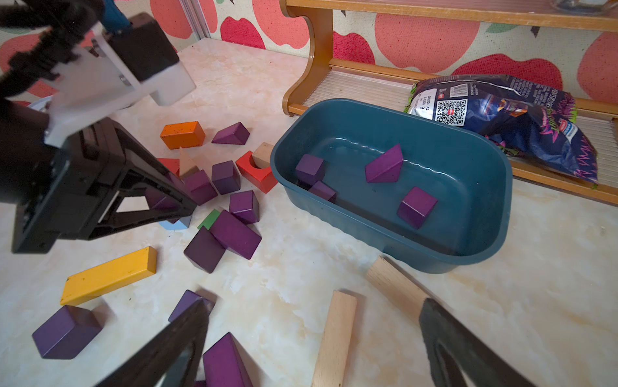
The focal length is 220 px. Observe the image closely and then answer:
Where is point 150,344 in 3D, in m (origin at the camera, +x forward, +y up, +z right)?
(0.073, -0.045, -0.051)

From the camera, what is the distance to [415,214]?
0.24m

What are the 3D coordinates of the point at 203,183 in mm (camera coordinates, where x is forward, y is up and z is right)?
(299, 14, -144)

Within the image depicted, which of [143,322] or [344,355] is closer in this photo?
[344,355]

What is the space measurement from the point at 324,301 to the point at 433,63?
1.466 ft

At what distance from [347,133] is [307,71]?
159mm

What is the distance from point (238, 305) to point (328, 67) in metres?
0.45

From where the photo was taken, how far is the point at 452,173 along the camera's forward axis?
28.9 centimetres

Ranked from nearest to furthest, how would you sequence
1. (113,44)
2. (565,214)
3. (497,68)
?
(113,44)
(565,214)
(497,68)

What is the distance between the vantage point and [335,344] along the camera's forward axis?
0.646 feet

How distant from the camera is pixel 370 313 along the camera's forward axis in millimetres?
220

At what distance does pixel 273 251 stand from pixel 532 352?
25.5cm

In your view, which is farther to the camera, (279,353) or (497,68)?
(497,68)

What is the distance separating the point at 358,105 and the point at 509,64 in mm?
290

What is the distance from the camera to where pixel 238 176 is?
326 millimetres

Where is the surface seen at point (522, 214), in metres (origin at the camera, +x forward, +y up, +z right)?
(0.259, -0.024, 0.256)

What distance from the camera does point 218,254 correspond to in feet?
0.86

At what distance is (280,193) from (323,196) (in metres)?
0.07

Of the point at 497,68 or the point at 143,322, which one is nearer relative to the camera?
the point at 143,322

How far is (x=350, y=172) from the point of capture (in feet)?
1.04

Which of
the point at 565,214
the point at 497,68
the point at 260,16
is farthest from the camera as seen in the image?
the point at 260,16

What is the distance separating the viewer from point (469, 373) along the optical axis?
0.07 metres

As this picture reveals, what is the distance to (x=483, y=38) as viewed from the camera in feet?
1.16
